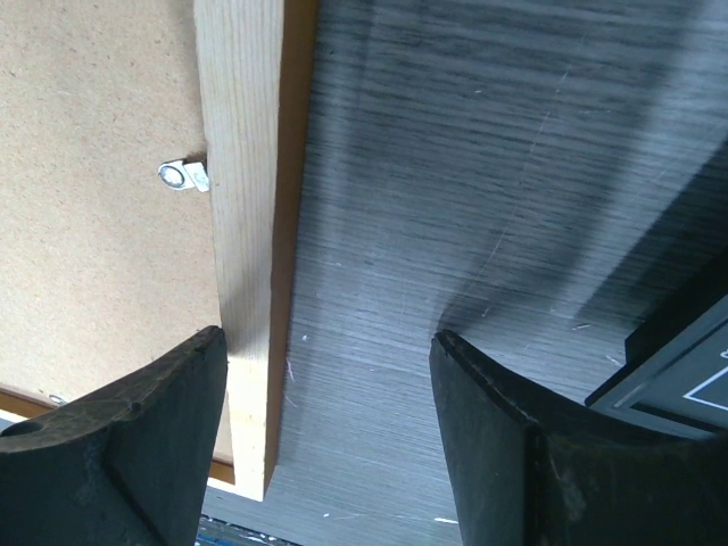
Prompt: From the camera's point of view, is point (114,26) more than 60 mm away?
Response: Yes.

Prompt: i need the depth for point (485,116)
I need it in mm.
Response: 98 mm.

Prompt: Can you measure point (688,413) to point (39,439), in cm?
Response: 13.2 cm.

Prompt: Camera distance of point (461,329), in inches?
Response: 5.8 in.

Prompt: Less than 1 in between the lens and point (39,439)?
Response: No.

